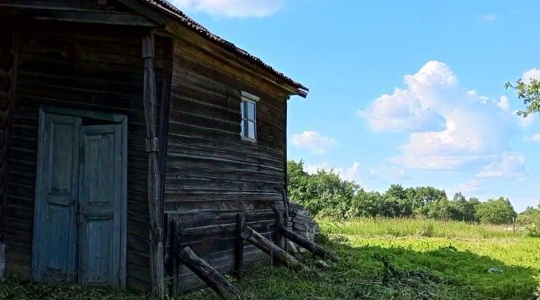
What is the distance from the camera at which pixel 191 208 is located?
8.99 m

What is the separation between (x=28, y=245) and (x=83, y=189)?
1.17 metres

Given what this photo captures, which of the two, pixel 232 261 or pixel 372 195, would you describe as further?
pixel 372 195

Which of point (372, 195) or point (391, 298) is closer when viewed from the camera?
point (391, 298)

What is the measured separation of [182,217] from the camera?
865 centimetres

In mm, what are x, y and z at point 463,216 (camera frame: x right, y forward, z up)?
(16709, 55095, -5749)

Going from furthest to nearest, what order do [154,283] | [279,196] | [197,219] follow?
[279,196] > [197,219] > [154,283]

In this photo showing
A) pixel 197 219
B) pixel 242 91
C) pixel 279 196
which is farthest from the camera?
pixel 279 196

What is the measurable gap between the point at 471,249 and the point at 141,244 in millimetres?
12340

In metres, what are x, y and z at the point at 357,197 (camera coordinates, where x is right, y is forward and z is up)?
(5.11, 36.75, -2.84)

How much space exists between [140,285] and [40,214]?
1.79 m

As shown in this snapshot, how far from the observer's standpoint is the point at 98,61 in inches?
320

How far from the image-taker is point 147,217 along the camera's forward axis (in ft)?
25.9

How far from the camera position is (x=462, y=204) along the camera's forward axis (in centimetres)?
5871

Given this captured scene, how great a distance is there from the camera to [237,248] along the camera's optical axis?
34.3 ft

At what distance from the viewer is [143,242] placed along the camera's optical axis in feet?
25.8

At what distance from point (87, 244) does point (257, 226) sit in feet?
14.9

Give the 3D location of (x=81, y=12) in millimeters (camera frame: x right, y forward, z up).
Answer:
(-2434, 7340, 1768)

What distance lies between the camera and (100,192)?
8055mm

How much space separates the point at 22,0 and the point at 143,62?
1.80 metres

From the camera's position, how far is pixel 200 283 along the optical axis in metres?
9.00

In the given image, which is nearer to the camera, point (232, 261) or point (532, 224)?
point (232, 261)

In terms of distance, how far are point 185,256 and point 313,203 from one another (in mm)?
24069
